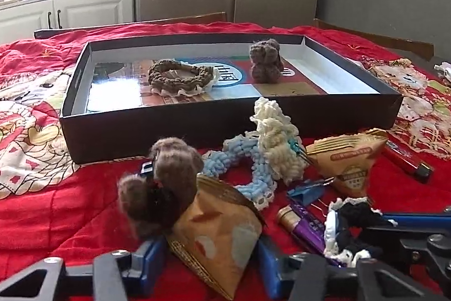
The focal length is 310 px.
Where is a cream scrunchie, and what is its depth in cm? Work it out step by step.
Location: (276, 138)
Edge pixels: (265, 98), (291, 182)
Apparent size = √((291 − 265)² + (182 − 98)²) = 88 px
Physical size ≈ 6.1 cm
Depth = focal length × physical size / apparent size = 310 × 6.1 / 88 = 21.5 cm
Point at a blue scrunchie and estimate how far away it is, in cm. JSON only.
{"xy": [247, 167], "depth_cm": 22.2}
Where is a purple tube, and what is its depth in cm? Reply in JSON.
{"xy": [304, 229], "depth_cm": 17.0}
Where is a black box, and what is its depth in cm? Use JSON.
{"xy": [213, 138], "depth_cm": 24.1}
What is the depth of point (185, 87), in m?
0.300
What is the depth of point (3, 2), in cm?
128.5
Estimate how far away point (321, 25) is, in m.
0.725
